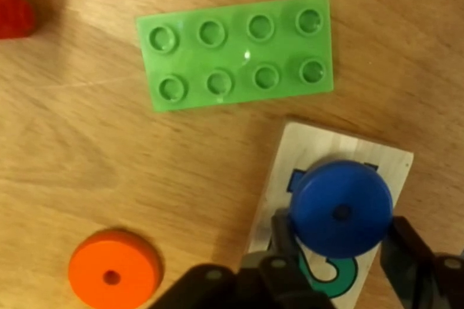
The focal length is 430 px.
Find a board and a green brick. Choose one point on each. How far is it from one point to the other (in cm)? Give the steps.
Board: pixel (314, 145), depth ≈ 16.4 cm
Green brick: pixel (240, 53), depth ≈ 14.6 cm
Gap across the image ≈ 4.0 cm
Depth gap = 16.4 - 14.6 = 1.8 cm
Distance = √(gap across the image² + depth gap²) = √(4.0² + 1.8²) = 4.4 cm
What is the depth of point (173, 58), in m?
0.146
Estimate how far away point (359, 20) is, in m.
0.164
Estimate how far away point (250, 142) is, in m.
0.178
